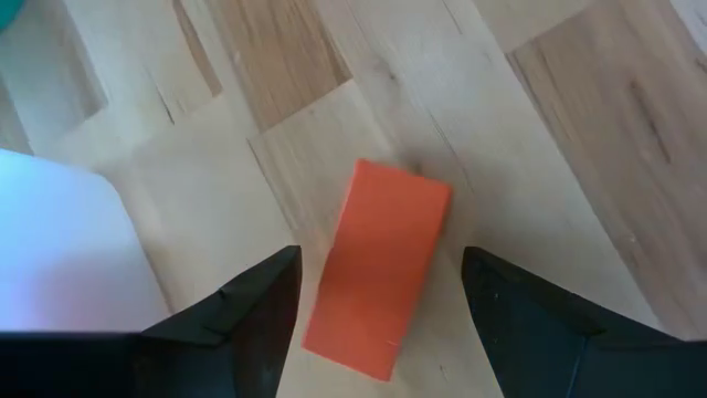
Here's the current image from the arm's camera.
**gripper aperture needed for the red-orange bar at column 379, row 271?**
Around 2.9 centimetres, I'd say.

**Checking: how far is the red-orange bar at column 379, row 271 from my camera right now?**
10.3 centimetres, roughly.

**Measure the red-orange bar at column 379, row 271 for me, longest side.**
Approximately 6.0 centimetres.

